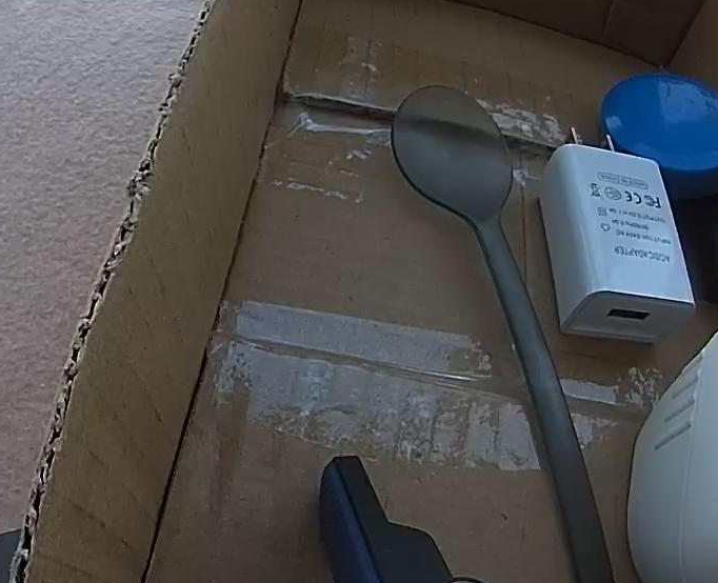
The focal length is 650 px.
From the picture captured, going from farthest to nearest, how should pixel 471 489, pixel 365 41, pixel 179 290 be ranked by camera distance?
1. pixel 365 41
2. pixel 471 489
3. pixel 179 290

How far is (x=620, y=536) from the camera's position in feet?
0.45

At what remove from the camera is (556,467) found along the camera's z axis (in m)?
0.14

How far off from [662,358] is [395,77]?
0.381 feet

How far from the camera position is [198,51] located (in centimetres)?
10.8

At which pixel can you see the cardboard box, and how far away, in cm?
(182, 200), 10.8 cm

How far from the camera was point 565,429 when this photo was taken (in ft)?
0.48

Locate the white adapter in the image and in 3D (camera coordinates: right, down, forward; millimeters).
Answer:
(614, 242), at (65, -12, 154)

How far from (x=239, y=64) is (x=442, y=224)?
0.07 m

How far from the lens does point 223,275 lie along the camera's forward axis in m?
0.15

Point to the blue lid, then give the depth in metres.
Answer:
[672,132], 0.181 metres

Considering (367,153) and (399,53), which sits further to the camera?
(399,53)

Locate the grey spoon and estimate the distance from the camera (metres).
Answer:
[477,200], 0.177 metres

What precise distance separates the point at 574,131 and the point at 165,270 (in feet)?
0.50

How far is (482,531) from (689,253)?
0.373ft

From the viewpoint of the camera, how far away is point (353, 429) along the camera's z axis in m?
0.14

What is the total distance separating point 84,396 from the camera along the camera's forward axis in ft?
0.25

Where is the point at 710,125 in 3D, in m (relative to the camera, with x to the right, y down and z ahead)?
(0.115, -0.051, 0.180)

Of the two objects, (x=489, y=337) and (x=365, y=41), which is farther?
(x=365, y=41)

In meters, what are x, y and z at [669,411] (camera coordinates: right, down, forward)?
(0.070, 0.025, 0.131)

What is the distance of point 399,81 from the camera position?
199 millimetres
